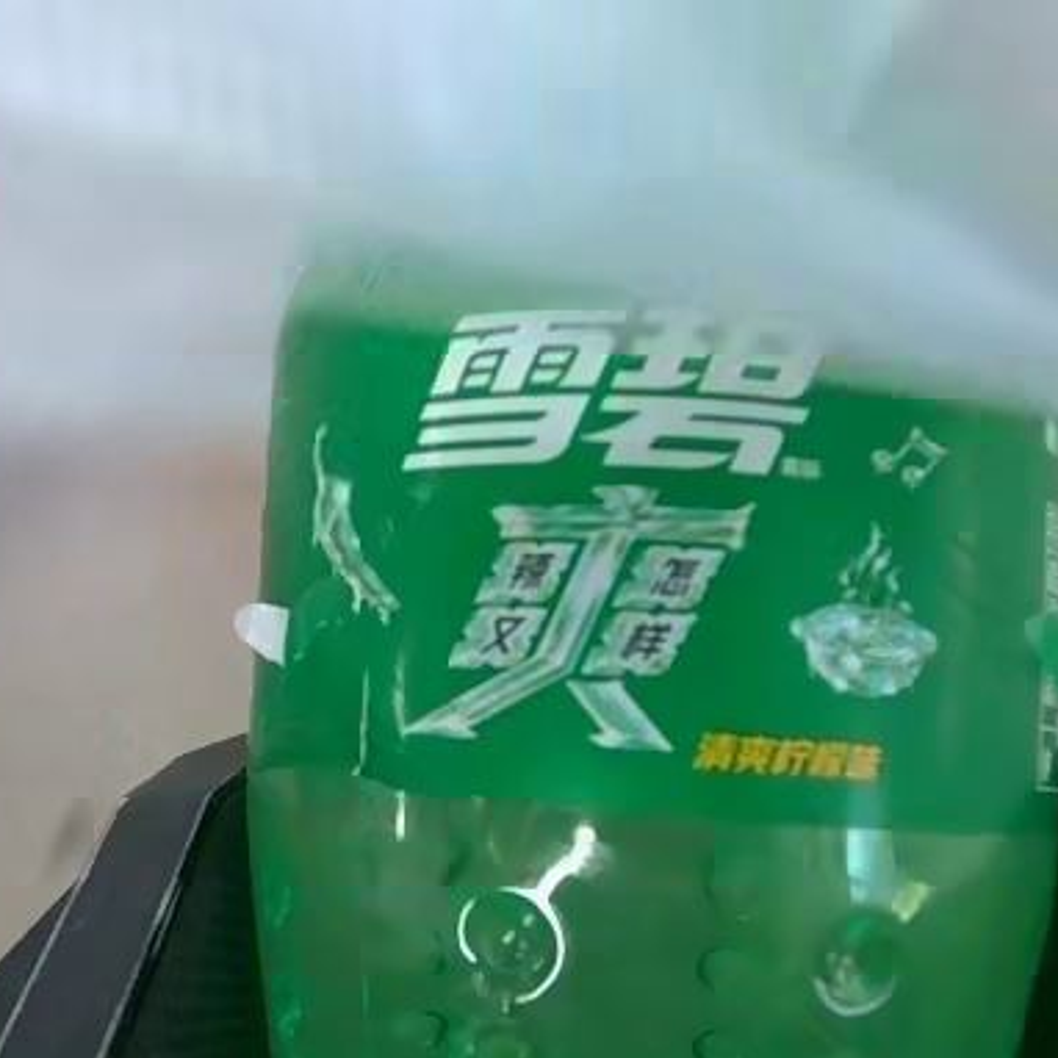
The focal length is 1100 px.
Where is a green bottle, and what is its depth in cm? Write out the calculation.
Position in the image: (663, 713)
Edge pixels: (253, 794), (1056, 820)
Apparent size = sqrt((1056 - 253)^2 + (820 - 794)^2) = 803 px
Real size ≈ 5.1 cm
Distance from the camera = focal length * real size / apparent size = 1100 * 5.1 / 803 = 7.0 cm
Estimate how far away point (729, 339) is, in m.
0.07
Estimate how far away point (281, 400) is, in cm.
7.3
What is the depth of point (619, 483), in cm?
6.6
